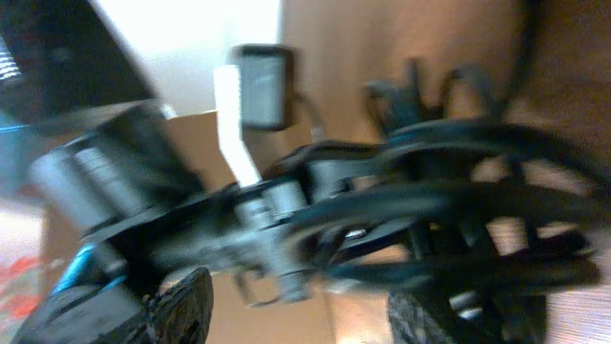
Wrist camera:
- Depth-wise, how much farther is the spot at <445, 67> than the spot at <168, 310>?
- By about 14 cm.
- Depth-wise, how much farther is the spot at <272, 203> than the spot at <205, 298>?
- By about 6 cm.
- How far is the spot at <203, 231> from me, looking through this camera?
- Approximately 18 cm.
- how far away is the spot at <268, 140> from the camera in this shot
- Roughly 18 cm.
